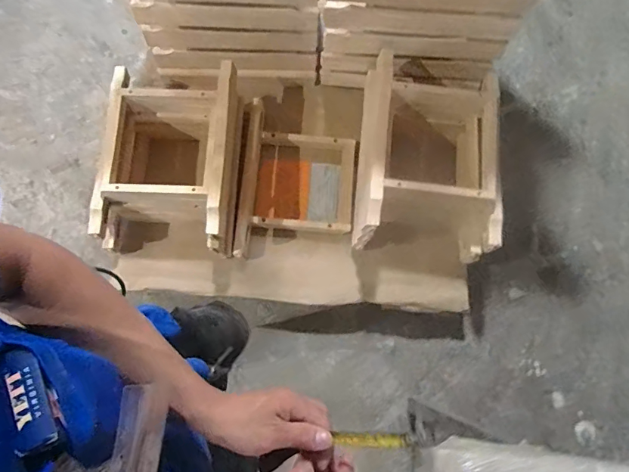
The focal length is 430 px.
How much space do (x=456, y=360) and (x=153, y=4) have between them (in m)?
1.332

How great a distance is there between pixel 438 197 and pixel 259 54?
697mm

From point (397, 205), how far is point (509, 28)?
521 mm

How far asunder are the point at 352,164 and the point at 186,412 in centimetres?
106.0

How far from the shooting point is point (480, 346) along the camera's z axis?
135.9 cm

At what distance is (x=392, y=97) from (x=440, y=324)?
669mm

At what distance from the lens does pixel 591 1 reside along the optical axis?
1.682 m

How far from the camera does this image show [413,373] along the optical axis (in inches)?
51.52

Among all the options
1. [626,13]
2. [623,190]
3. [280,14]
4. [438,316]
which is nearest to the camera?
[280,14]

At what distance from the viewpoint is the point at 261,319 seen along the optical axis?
1.347 m

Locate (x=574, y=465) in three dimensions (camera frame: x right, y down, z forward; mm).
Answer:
(317, 280, 544)

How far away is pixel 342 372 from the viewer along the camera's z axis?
1.323 metres

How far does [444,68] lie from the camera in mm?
1263

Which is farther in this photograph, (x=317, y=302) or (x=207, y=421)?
(x=317, y=302)

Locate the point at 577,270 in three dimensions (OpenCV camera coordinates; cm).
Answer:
(83.1, 10.9, 141.2)

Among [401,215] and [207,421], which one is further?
[401,215]

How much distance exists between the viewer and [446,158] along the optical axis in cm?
140.2

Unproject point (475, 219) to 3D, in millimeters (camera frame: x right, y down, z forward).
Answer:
(436, -44, 1196)

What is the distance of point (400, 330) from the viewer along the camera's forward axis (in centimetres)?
134.2

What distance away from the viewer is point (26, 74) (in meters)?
1.613

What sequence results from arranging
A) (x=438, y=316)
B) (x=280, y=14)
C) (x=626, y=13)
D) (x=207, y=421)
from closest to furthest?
(x=207, y=421) → (x=280, y=14) → (x=438, y=316) → (x=626, y=13)

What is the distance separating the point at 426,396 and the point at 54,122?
1.577 metres

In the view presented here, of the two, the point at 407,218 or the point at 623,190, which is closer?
the point at 407,218
